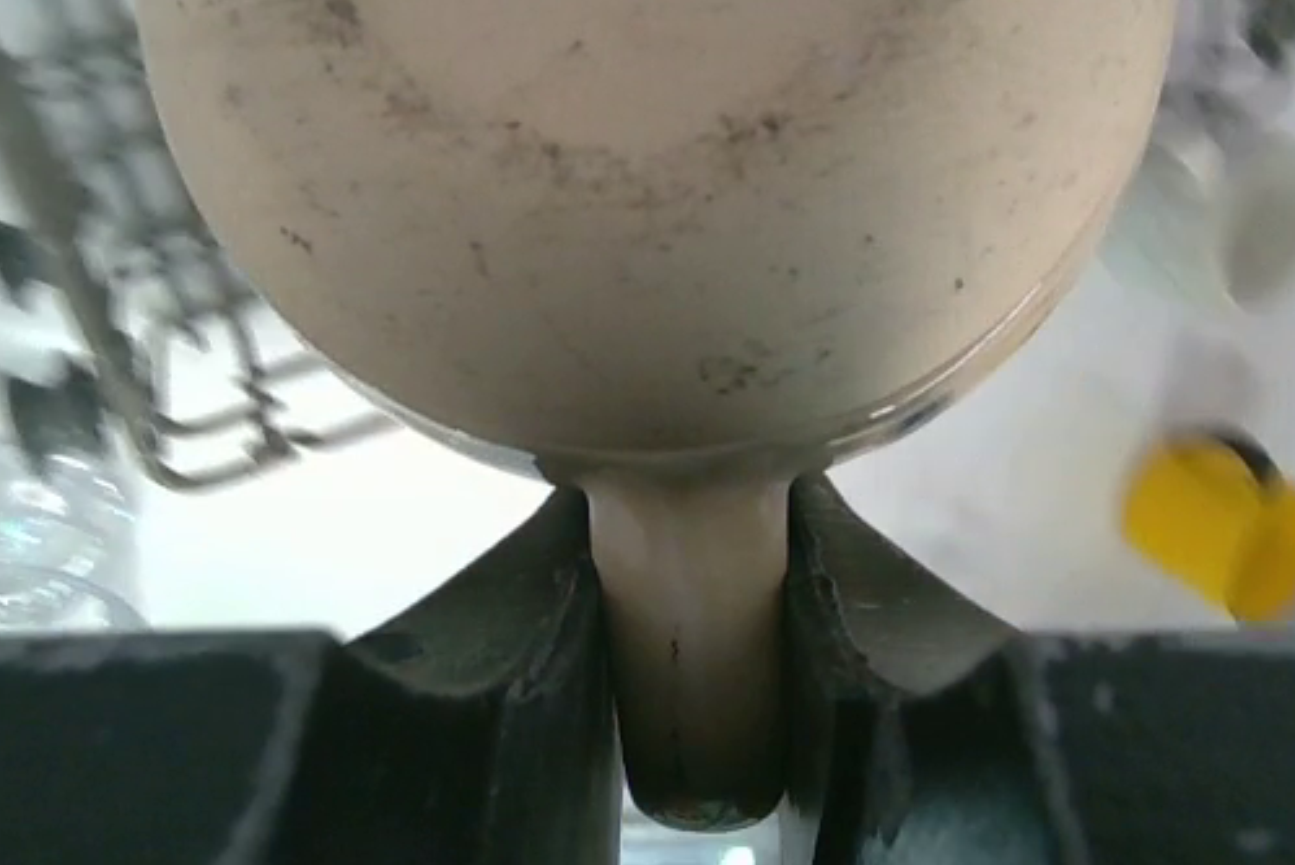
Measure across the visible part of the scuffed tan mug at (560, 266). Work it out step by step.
Real size ≈ 7.0 cm
Edge pixels: (242, 266), (1080, 266)
Apparent size = 1080 - 242 = 838 px
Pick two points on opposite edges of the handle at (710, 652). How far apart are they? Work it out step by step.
Real size ≈ 1.6 cm
Edge pixels: (612, 650), (780, 655)
Apparent size = sqrt((780 - 612)^2 + (655 - 650)^2) = 168 px
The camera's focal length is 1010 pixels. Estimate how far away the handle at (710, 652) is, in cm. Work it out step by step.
Depth = focal length * real size / apparent size = 1010 * 1.6 / 168 = 9.6 cm
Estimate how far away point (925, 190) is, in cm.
7.6
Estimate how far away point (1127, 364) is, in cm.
58.1
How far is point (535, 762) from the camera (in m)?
0.070
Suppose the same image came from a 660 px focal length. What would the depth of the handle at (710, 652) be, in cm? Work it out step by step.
Depth = focal length * real size / apparent size = 660 * 1.6 / 168 = 6.3 cm
